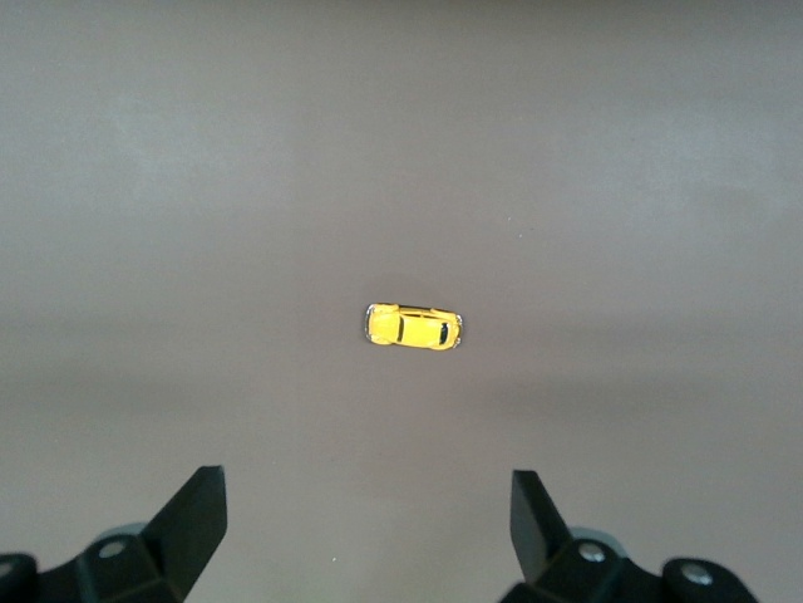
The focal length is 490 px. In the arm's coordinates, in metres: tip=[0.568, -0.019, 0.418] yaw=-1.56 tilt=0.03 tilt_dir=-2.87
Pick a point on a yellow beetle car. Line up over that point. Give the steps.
Yellow beetle car: at (392, 323)
Where the gripper would land: (388, 300)
Offset right in the picture: about 0.004 m
Offset up in the picture: about -0.021 m
Picture right, in the arm's axes = (cos(yaw), sin(yaw)) = (cos(-1.56), sin(-1.56)) = (0.011, -1.000)
Picture up, in the arm's axes = (-sin(yaw), cos(yaw)) = (1.000, 0.011)
Move = offset right * picture right + offset up * picture up = 0.004 * (0.011, -1.000) + (-0.021) * (1.000, 0.011) = (-0.021, -0.004) m
Goal = tip + move = (0.568, -0.019) + (-0.021, -0.004) = (0.547, -0.023) m
Distance to move = sqrt((-0.021)^2 + (-0.004)^2) = 0.021 m
Lined up before the move (within 0.02 m)? 0.021 >= 0.02, so no
